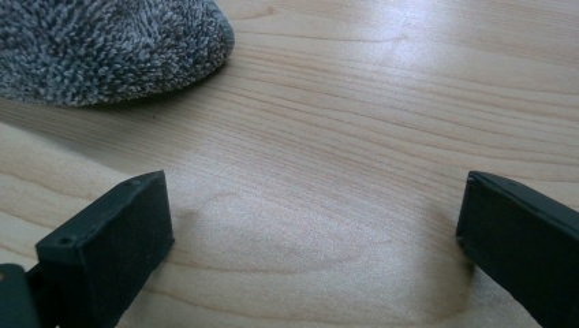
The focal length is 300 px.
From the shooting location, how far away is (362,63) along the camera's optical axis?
0.131m

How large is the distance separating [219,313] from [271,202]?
0.037 m

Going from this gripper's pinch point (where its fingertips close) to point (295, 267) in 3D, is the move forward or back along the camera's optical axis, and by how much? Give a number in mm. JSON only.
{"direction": "back", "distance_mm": 19}

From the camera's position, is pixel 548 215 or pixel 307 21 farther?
pixel 307 21

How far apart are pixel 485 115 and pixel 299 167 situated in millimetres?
78

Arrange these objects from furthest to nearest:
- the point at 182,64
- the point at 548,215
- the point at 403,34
the point at 403,34 > the point at 182,64 > the point at 548,215

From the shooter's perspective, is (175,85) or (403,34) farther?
(403,34)

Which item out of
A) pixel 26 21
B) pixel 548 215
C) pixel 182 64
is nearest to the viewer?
pixel 548 215

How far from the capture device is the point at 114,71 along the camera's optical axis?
92mm

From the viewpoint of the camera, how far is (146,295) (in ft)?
0.293

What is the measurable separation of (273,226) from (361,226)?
0.095 feet

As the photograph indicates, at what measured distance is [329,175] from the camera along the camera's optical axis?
0.107 meters

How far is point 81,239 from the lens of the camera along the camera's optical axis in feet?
0.179

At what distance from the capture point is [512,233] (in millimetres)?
67

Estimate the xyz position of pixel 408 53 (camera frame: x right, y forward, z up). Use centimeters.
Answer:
(5.4, 13.4, 5.0)

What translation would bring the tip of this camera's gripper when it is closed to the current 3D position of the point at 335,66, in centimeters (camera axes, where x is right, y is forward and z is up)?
(1.2, 1.8, 4.9)

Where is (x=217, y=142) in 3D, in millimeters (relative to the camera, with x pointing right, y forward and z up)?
(-27, 114, 8)

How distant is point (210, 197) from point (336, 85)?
6.9cm

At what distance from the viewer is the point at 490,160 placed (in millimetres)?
109

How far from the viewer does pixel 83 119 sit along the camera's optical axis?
0.119m

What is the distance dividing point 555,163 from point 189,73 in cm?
13.9

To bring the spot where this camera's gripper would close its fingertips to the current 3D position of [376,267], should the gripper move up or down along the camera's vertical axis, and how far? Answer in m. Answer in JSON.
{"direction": "down", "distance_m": 0.026}

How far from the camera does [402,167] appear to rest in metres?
0.108

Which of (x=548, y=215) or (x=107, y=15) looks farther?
(x=107, y=15)

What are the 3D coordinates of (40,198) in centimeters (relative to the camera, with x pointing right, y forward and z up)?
(-8.7, 10.4, -1.2)

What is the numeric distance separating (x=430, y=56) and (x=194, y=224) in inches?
4.81

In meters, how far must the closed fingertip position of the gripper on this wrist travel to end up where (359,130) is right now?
0.027
